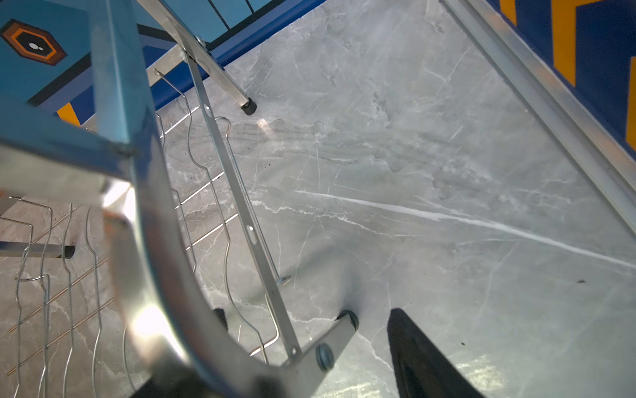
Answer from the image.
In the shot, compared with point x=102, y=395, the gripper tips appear higher.
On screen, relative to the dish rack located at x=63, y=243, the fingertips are lower.
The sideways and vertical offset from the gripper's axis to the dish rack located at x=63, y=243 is 0.344 metres to the left and 0.106 metres down.
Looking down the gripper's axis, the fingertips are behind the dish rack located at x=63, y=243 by 0.180 metres.
